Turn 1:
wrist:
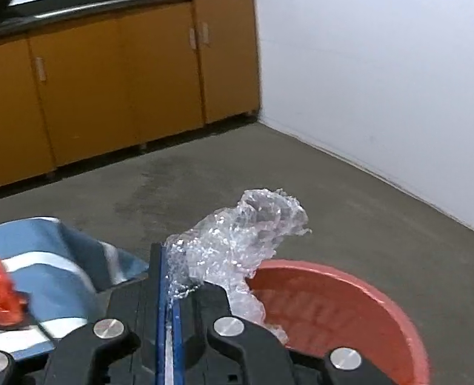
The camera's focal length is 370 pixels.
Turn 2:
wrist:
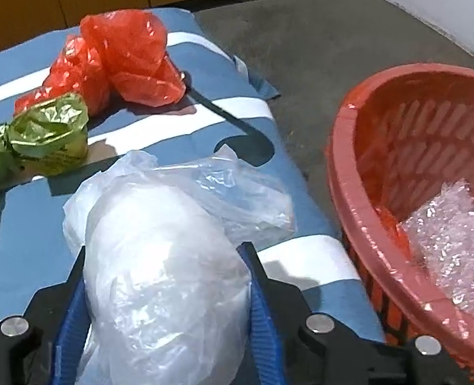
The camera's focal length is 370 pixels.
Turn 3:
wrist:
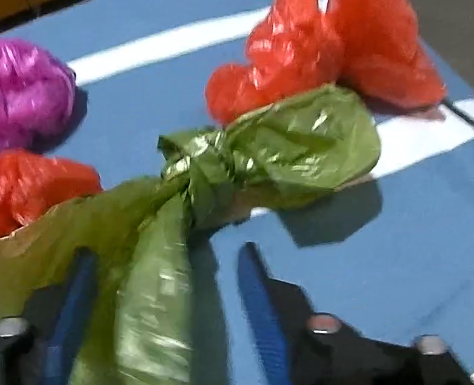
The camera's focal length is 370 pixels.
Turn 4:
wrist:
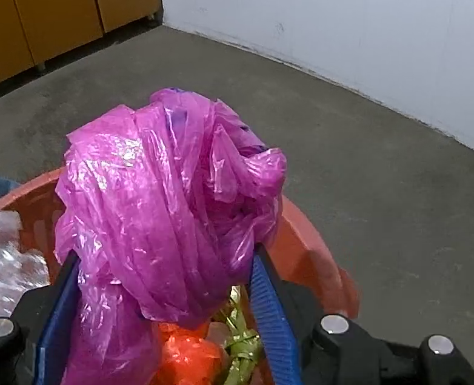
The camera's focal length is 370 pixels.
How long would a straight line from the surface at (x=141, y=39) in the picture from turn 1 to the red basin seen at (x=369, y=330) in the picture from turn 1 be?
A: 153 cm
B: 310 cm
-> A: 153 cm
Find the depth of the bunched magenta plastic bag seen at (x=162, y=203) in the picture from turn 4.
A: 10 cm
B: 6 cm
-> A: 10 cm
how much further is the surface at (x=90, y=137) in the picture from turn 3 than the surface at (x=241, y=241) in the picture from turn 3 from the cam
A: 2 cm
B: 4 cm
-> B: 4 cm
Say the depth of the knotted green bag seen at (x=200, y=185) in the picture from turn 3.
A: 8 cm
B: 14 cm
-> B: 14 cm
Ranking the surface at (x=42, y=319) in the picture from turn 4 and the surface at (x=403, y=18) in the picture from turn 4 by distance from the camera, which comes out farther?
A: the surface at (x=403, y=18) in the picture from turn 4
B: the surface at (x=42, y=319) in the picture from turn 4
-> A: the surface at (x=403, y=18) in the picture from turn 4
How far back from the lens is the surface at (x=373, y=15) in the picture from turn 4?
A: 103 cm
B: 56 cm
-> A: 103 cm
